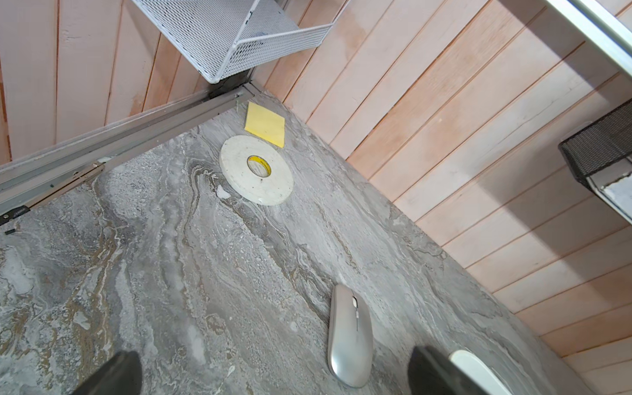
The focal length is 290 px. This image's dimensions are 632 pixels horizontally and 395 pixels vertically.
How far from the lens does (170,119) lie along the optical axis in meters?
0.413

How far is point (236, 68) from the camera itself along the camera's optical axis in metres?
0.291

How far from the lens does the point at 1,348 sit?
17.7 cm

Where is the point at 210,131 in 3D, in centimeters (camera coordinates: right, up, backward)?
(-16.4, 9.5, -43.1)

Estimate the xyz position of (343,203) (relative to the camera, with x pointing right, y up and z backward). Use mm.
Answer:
(44, -10, -525)

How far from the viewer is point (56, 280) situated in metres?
0.216

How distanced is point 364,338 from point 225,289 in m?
0.166

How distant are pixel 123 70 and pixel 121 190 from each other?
158 mm

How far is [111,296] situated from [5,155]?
199mm

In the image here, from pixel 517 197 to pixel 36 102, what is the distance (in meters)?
0.738

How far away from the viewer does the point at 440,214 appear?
650 millimetres

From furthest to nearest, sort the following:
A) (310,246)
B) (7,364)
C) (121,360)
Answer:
1. (310,246)
2. (7,364)
3. (121,360)

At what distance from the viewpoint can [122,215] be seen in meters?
0.279

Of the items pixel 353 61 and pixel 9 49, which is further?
pixel 353 61

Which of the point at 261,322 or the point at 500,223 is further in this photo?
the point at 500,223

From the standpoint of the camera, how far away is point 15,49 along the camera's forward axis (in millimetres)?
218

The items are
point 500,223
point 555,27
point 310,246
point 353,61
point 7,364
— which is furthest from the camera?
point 500,223

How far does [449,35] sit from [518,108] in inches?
6.37

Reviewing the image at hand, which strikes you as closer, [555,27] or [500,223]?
[555,27]

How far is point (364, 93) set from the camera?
0.594 meters

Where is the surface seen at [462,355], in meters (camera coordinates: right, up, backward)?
(0.166, -0.171, -0.370)

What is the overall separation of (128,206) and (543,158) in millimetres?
648

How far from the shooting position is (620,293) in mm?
618
